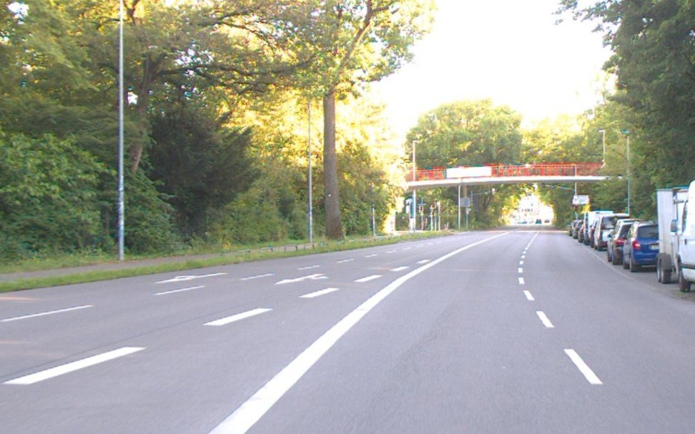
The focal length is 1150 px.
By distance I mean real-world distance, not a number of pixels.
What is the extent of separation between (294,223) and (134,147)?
2794 cm

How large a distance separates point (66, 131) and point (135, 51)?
367 cm

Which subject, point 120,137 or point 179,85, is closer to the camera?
point 120,137

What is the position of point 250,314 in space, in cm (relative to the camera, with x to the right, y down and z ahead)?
(-150, 146, 1830)

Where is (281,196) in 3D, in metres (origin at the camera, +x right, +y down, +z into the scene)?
(-3.97, -1.20, 70.63)

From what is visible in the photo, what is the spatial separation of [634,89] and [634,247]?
33.8 feet

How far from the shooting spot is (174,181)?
49.7 m

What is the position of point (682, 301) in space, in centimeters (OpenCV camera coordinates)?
(677, 164, 2287)

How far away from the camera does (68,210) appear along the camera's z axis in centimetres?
3793

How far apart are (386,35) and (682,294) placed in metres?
45.0

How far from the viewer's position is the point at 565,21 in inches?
1728

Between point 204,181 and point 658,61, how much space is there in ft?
65.5

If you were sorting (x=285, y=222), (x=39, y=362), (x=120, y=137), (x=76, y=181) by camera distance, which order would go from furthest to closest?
1. (x=285, y=222)
2. (x=120, y=137)
3. (x=76, y=181)
4. (x=39, y=362)

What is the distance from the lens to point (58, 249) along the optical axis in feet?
122

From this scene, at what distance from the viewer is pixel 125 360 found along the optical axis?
12.6 meters

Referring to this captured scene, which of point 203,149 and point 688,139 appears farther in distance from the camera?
point 203,149

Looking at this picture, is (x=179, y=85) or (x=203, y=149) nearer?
(x=179, y=85)

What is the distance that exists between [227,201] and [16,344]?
1538 inches

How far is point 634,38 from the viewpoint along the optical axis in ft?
131

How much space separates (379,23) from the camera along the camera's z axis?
6156cm

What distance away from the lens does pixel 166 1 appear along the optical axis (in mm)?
45253

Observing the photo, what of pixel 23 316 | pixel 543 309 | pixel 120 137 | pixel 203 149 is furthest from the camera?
pixel 203 149

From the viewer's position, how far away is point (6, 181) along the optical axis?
33347 mm
